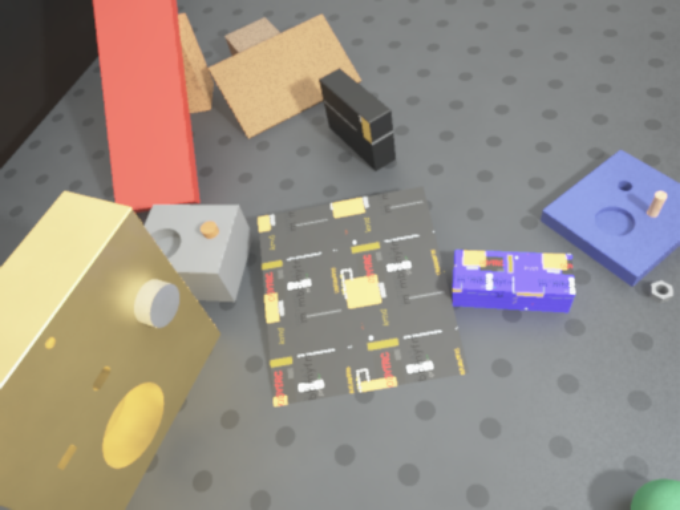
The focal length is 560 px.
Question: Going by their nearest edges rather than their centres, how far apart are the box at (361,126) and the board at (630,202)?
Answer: 0.137 metres

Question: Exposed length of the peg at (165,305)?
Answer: 0.011 metres

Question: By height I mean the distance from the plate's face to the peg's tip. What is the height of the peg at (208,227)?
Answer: 0.007 metres

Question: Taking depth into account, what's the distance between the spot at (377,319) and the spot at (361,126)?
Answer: 0.167 metres

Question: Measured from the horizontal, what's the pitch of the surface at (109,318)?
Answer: 90°

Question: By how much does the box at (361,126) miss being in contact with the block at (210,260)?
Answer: 0.122 metres

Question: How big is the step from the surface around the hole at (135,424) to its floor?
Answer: 0.032 metres

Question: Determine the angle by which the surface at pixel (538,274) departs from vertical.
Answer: 90°

